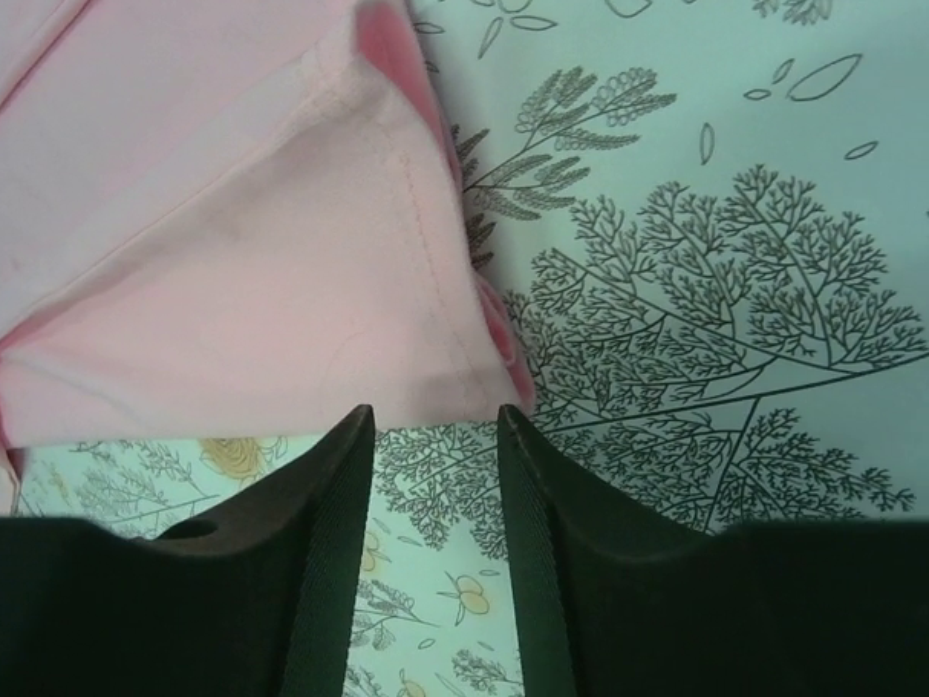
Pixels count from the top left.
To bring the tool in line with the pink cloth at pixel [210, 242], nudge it left.
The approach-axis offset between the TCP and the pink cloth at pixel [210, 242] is 7cm.
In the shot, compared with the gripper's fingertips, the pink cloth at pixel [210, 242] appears higher.
